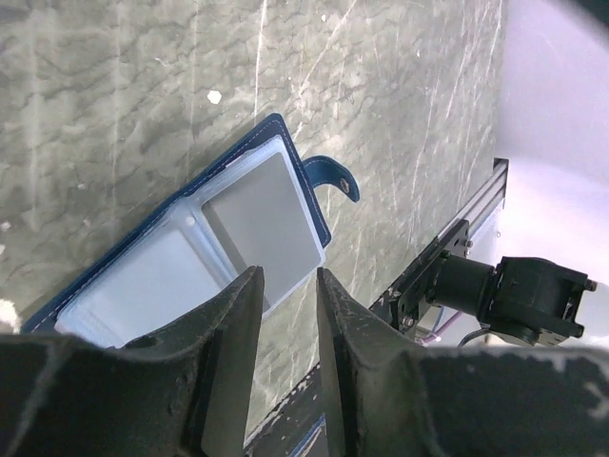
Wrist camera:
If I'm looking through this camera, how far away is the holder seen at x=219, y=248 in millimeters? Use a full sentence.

Along the camera's viewing axis, the holder seen at x=219, y=248 is 194 millimeters out.

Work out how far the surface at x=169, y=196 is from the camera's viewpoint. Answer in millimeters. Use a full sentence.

In camera coordinates, the surface at x=169, y=196 has a depth of 179 millimeters.

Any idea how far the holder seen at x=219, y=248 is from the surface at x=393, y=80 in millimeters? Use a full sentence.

The distance separating the holder seen at x=219, y=248 and the surface at x=393, y=80 is roughly 211 millimeters.

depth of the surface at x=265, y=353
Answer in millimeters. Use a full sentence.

The estimated depth of the surface at x=265, y=353 from the camera is 259 millimeters.

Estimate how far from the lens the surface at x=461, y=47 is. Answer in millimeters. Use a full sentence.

Measured from the camera, the surface at x=461, y=47 is 393 millimeters away.

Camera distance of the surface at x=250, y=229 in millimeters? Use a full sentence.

In this image, the depth of the surface at x=250, y=229 is roughly 205 millimeters.

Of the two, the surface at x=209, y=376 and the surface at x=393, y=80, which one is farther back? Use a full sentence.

Of the surface at x=209, y=376 and the surface at x=393, y=80, the one farther from the camera is the surface at x=393, y=80.

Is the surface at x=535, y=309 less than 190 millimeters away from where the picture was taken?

No.

